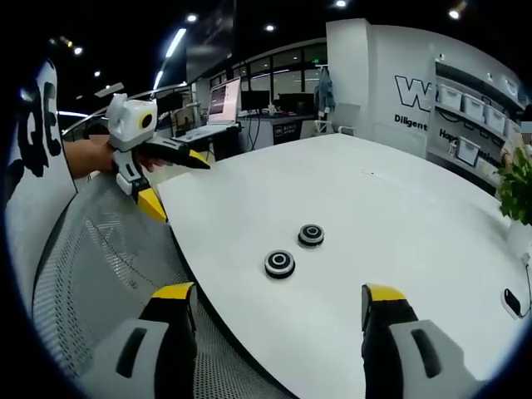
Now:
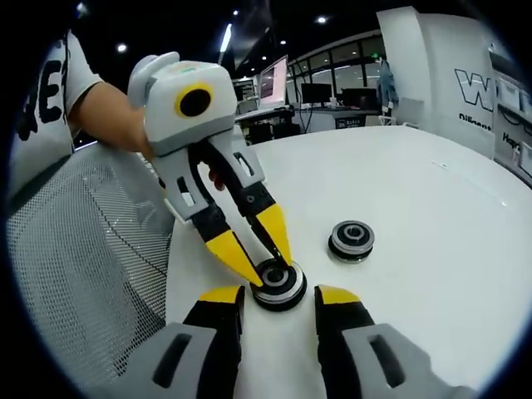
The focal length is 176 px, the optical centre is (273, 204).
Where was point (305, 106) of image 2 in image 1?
[244, 114]
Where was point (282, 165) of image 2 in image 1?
[245, 185]
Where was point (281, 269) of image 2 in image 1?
[280, 255]
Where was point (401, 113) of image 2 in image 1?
[336, 117]
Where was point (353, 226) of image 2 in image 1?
[311, 227]
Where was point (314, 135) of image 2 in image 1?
[261, 152]
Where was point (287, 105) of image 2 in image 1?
[236, 123]
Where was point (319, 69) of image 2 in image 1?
[258, 73]
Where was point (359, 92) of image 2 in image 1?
[296, 98]
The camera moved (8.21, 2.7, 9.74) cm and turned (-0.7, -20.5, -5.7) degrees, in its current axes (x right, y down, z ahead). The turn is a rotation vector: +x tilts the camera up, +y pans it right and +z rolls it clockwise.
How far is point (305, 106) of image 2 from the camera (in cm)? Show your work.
Same point in image 1: (244, 114)
Lens distortion: too large to triangulate
Depth by eye ~ 225.7 cm
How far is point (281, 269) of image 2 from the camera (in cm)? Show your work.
Same point in image 1: (280, 255)
Lens distortion: small
Without the rotation = (280, 255) rotated by (0.7, 20.5, 5.7) degrees = (341, 260)
Disparity in x = 341 - 281 = 60 px
Pixels from centre = 341 - 273 = 68 px
Depth = (focal length * move right - pixels from centre * move ahead) / disparity = (176 * 8.21 - 68 * 9.74) / 60 = (1444.96 - 662.32) / 60 = 782.64 / 60 = 13.0 cm
